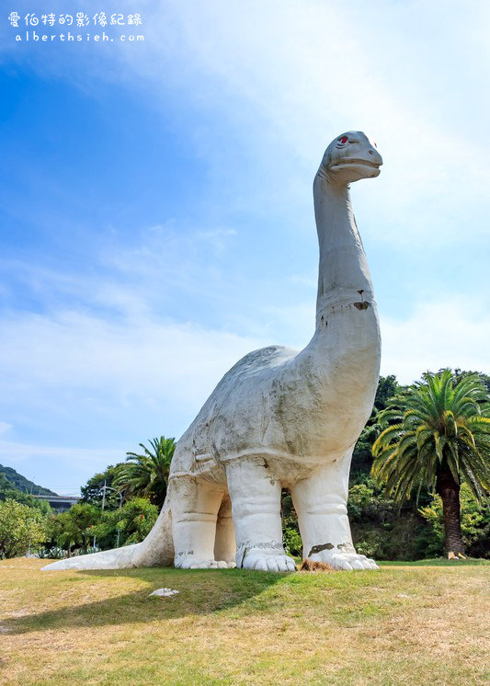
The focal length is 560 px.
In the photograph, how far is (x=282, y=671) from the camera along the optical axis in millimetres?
4324

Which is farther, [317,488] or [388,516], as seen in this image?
[388,516]

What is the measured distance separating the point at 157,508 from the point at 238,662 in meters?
21.3

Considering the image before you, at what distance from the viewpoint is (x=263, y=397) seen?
855 cm

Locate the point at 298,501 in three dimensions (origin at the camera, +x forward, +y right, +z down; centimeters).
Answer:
(884, 84, 249)

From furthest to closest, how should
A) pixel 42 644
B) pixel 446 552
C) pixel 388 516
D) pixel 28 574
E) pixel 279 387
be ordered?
pixel 388 516
pixel 446 552
pixel 28 574
pixel 279 387
pixel 42 644

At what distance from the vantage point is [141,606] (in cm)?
664

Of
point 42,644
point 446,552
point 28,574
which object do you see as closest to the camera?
point 42,644

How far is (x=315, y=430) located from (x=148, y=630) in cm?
348

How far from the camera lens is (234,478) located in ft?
28.3

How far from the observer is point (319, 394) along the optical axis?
7.84 meters

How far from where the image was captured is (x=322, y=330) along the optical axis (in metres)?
8.07

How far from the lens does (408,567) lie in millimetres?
8133

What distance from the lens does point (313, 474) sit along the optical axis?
8.66 meters

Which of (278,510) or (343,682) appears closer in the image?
(343,682)

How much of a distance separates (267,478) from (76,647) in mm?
3889

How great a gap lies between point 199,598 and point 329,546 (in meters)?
2.44

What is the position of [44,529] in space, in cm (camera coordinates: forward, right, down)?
(2786, -992, 921)

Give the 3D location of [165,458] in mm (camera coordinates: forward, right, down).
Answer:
(27547, -3868, 5645)

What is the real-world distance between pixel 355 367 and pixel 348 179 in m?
2.79

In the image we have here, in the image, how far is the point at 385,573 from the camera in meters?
7.36

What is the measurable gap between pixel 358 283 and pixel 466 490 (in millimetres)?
20642

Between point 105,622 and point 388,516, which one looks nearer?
point 105,622
